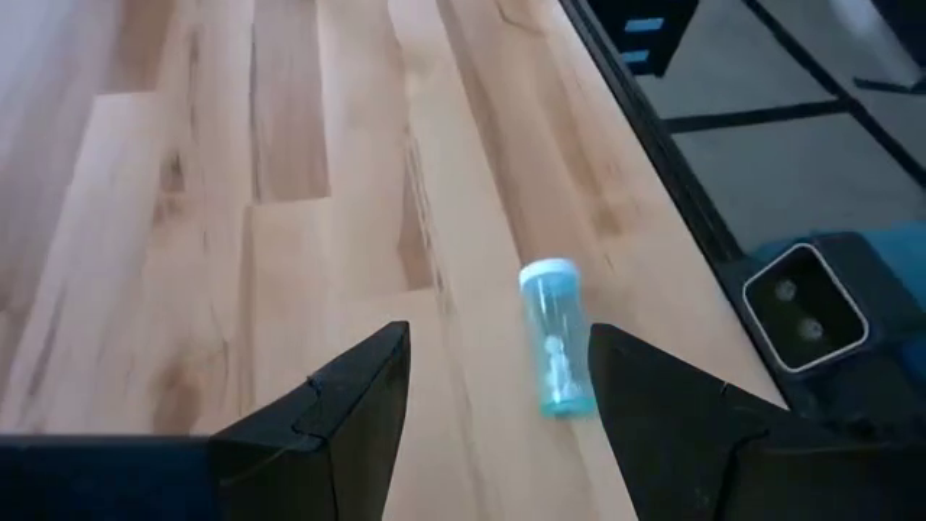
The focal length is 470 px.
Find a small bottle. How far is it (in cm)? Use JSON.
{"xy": [551, 280], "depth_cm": 20.0}
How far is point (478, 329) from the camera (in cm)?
21.0
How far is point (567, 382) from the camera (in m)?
0.190
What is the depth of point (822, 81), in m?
1.683
